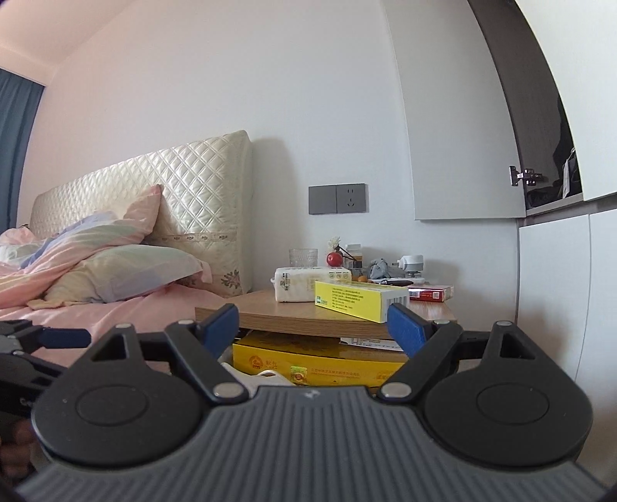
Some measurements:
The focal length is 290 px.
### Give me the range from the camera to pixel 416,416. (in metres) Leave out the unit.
0.049

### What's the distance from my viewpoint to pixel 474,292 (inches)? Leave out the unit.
28.6

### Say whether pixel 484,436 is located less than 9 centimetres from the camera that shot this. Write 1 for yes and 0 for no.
1

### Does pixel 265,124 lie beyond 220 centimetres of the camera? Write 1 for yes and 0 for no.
0

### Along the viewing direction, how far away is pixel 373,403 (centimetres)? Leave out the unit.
5.3

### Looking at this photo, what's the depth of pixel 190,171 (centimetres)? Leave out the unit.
83.3

